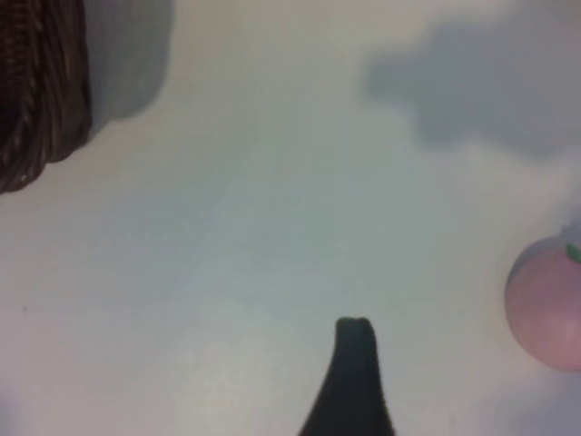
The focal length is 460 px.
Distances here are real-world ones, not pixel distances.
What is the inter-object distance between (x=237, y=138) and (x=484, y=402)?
0.574 ft

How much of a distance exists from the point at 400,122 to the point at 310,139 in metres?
0.046

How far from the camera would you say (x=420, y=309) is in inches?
8.92

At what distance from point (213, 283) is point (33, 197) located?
0.340ft

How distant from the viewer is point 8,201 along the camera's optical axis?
242mm

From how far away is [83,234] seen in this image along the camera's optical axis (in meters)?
0.239

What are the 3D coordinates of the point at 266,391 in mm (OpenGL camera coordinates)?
(-13, -89, -229)

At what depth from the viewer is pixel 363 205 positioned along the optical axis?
23.1cm

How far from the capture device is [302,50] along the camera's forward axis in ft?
0.782

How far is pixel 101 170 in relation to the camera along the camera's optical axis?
9.46 inches

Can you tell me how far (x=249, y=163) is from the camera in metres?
0.236

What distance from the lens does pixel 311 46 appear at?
0.781 feet

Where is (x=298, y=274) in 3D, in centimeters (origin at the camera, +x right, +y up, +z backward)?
(0.2, -3.3, -23.1)

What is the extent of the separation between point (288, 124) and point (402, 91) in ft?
0.196
